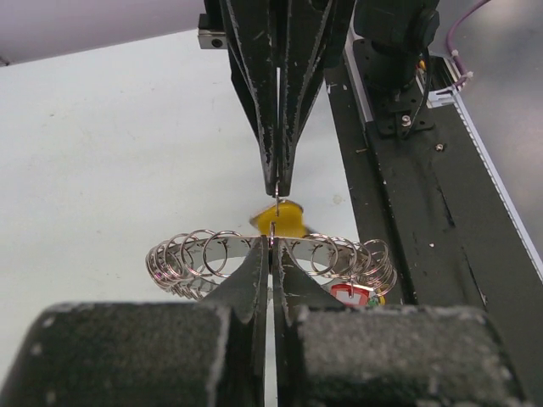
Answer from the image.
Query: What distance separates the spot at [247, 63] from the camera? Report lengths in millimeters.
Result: 134 millimeters
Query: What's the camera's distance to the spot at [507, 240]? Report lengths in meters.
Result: 0.34 meters
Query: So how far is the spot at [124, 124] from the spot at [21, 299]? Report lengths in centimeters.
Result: 28 centimeters
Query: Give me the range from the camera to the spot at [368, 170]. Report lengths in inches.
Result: 17 inches
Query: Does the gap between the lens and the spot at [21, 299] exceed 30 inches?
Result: no
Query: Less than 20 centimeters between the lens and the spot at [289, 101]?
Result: yes
